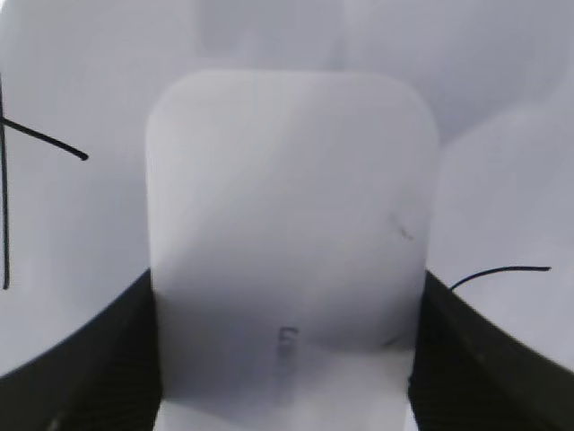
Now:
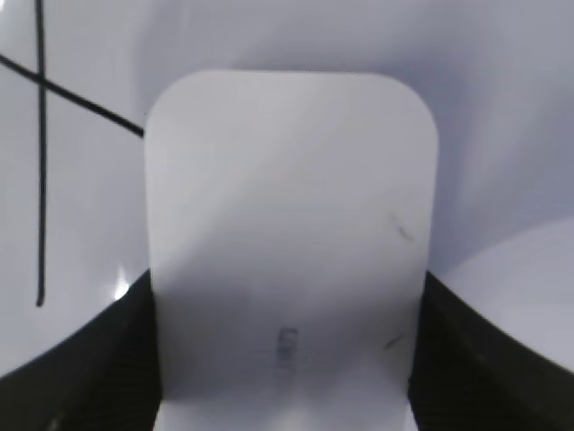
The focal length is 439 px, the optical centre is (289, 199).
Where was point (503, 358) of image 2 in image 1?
on the gripper
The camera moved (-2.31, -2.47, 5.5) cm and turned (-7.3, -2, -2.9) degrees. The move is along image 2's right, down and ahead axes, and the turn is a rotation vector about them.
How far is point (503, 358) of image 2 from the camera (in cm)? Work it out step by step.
In image 1: it moves with the camera, so can't triangulate
Estimated depth ~ 7.5 cm
